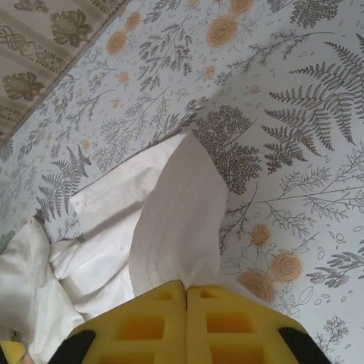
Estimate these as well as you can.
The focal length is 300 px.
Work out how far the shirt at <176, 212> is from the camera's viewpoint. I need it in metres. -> 0.11 m
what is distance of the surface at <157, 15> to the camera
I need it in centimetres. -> 42 cm
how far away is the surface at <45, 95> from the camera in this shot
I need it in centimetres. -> 55 cm
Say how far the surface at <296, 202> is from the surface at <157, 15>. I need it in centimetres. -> 33 cm
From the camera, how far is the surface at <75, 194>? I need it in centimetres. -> 45 cm
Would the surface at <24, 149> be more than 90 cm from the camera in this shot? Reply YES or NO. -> NO
